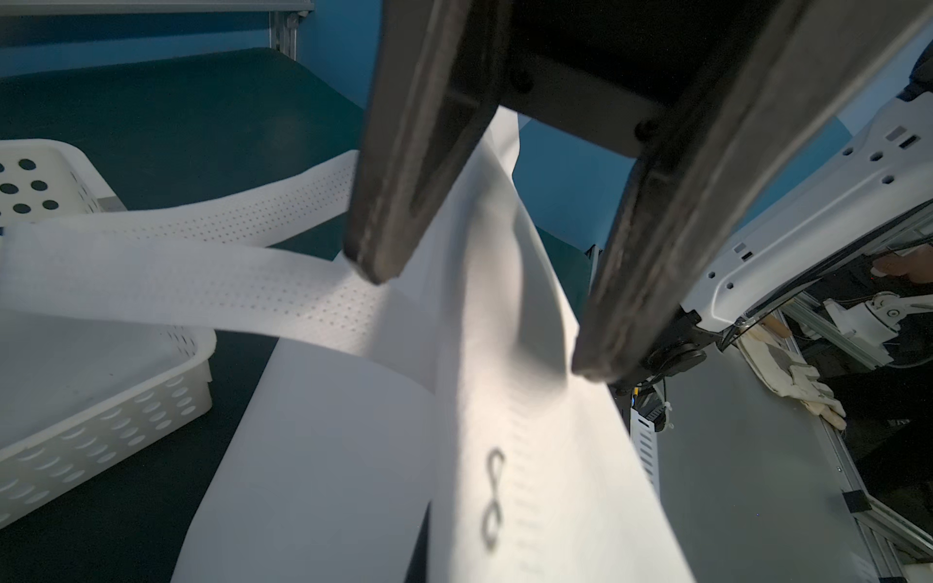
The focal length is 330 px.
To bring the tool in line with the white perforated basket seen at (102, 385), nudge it left.
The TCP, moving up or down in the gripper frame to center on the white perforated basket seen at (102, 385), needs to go 5.9 cm down.
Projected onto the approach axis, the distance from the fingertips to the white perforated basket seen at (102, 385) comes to 12.1 cm.
